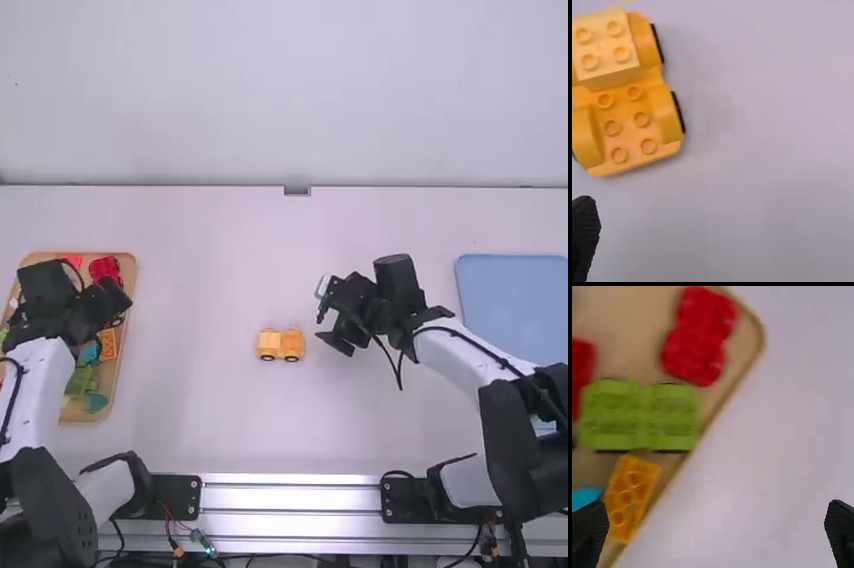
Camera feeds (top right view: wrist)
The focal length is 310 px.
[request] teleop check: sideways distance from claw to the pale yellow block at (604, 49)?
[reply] Left 7.7 cm.
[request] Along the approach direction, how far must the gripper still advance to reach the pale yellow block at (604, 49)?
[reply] Roughly 9.0 cm.
